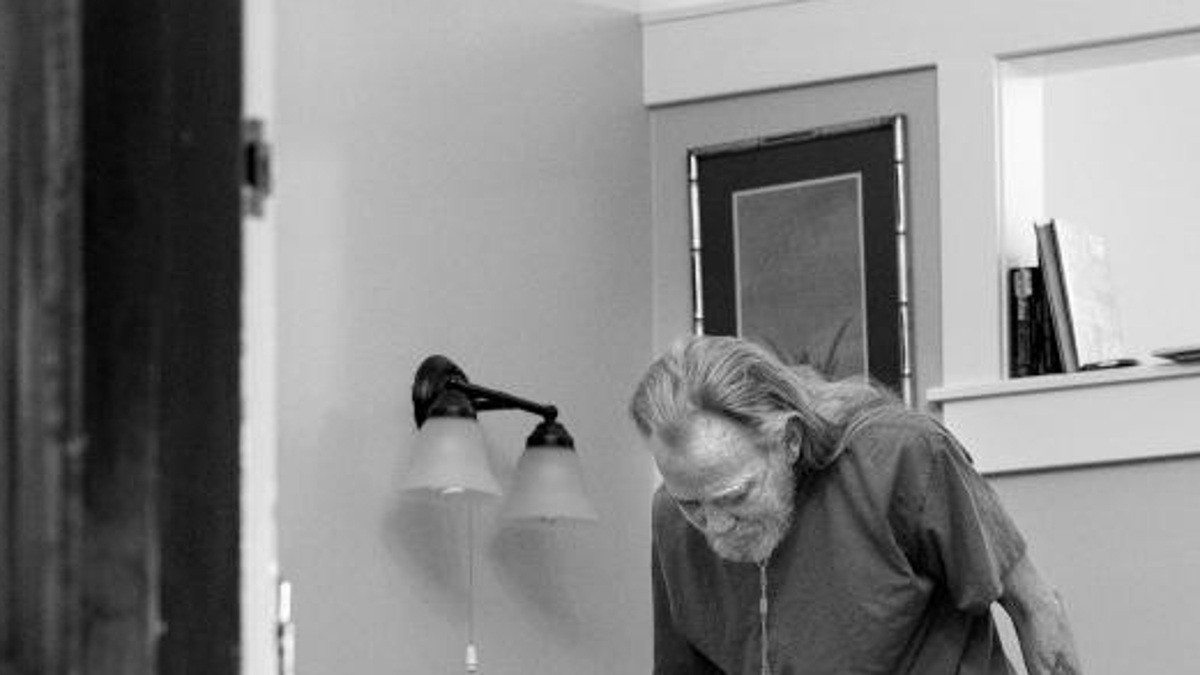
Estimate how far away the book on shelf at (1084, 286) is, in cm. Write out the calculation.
Edge pixels: (1058, 220), (1100, 369)
True size ≈ 25.6 cm
Size in the image = √((1100 − 1058)² + (369 − 220)²) = 155 px
Focal length ≈ 3500 px
Depth = focal length × true size ÷ size in the image = 3500 × 25.6 ÷ 155 = 578.1 cm
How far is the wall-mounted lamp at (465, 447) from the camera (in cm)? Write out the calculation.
Edge pixels: (408, 463), (593, 514)
True size ≈ 29.7 cm
Size in the image = √((593 − 408)² + (514 − 463)²) = 192 px
Depth = focal length × true size ÷ size in the image = 3500 × 29.7 ÷ 192 = 541.4 cm
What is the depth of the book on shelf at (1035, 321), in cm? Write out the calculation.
Edge pixels: (1028, 265), (1036, 377)
True size ≈ 18.7 cm
Size in the image = √((1036 − 1028)² + (377 − 265)²) = 112 px
Depth = focal length × true size ÷ size in the image = 3500 × 18.7 ÷ 112 = 584.4 cm
